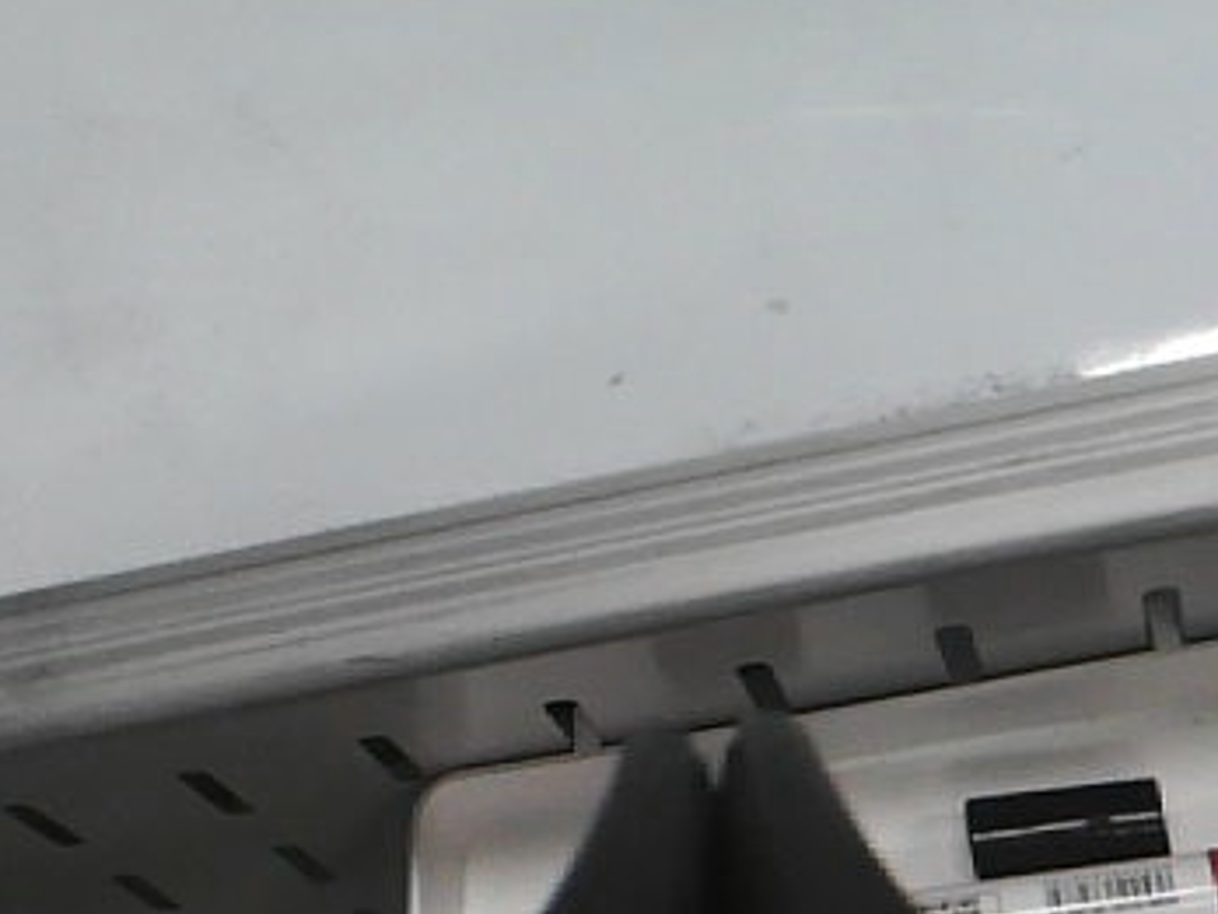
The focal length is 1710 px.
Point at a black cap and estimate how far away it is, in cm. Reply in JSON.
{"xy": [1023, 831], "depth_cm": 33.8}
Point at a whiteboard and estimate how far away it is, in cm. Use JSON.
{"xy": [239, 68], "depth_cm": 21.6}
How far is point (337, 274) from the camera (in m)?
0.217
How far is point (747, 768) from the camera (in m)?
0.105
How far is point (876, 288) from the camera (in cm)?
20.9
